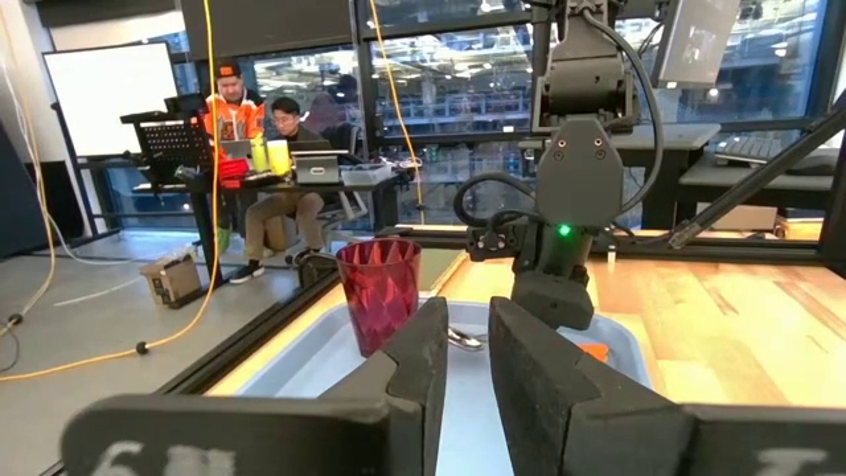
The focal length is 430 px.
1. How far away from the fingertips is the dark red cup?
around 34.0 cm
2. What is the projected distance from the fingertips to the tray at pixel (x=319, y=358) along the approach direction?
around 29.0 cm
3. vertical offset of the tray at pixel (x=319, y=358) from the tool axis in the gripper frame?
21.9 cm down
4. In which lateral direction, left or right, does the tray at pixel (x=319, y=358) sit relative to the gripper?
left
